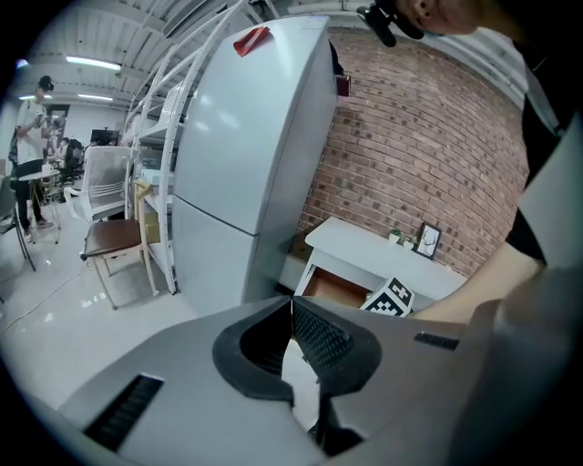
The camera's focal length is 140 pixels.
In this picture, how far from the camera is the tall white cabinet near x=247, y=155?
347 millimeters
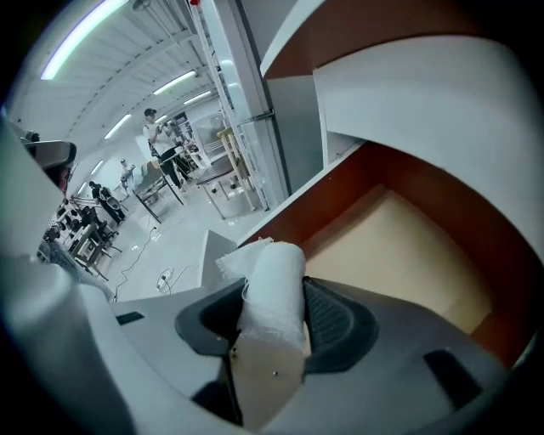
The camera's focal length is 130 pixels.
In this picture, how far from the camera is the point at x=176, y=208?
1774 millimeters
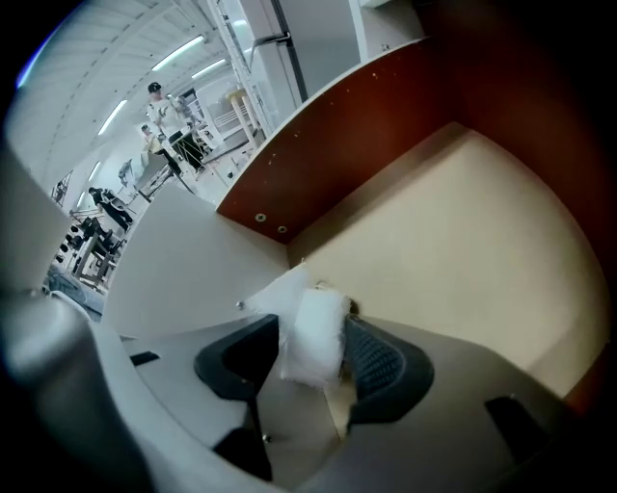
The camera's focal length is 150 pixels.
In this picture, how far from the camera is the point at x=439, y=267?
93 millimeters
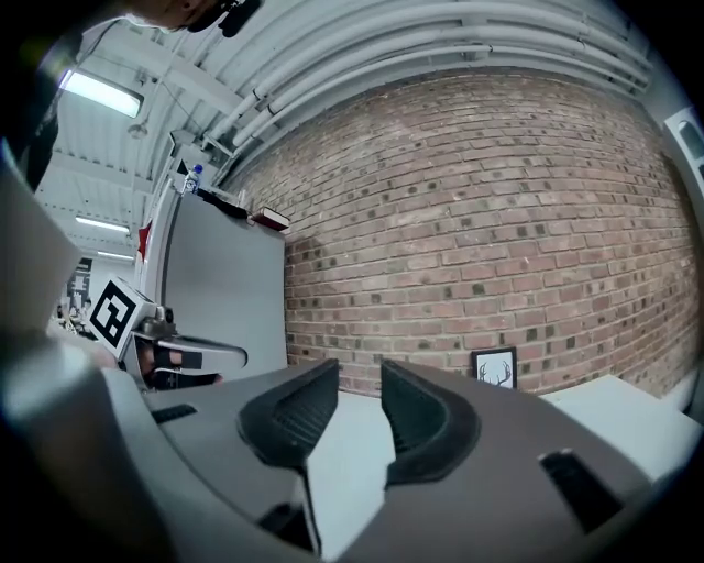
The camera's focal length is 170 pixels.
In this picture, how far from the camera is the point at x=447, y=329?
518 millimeters
